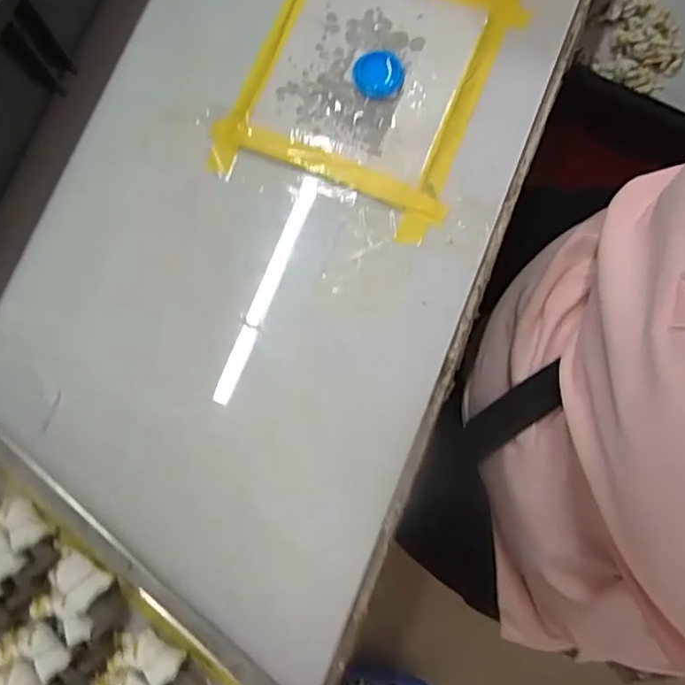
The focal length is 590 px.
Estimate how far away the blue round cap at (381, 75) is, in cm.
35.2
